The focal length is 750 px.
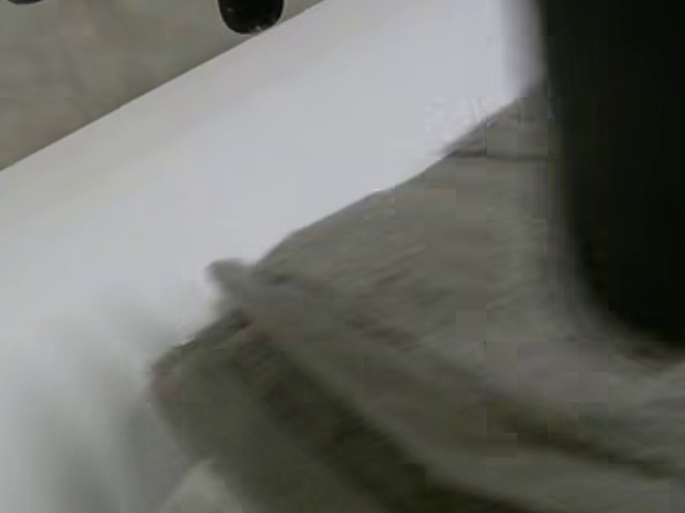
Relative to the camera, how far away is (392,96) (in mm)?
410

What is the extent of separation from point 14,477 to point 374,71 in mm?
316

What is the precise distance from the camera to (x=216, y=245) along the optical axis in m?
0.327

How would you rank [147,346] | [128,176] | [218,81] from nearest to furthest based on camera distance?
[147,346] → [128,176] → [218,81]

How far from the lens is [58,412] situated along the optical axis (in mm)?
257

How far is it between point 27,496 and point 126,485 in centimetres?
3.5

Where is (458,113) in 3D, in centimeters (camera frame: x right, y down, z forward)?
(5.5, -7.0, 36.8)

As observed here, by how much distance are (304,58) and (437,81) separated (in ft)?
0.532

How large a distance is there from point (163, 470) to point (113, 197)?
241mm

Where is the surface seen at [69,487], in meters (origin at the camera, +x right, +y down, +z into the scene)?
(-0.082, 0.070, 0.222)

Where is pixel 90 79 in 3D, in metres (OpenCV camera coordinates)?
(-0.209, -0.147, 0.594)

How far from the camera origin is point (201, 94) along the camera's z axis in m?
0.552

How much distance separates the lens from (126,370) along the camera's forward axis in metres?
0.268

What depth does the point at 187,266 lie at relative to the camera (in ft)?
1.046

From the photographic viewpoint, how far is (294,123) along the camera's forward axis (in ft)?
1.404

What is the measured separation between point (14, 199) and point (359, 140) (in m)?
0.259

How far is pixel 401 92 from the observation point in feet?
1.351

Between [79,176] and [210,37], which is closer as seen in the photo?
[79,176]

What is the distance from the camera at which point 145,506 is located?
0.207 m

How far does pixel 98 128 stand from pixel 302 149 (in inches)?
10.26

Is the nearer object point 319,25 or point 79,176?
point 79,176

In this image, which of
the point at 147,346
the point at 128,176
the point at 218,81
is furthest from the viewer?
the point at 218,81

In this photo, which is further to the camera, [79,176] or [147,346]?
[79,176]
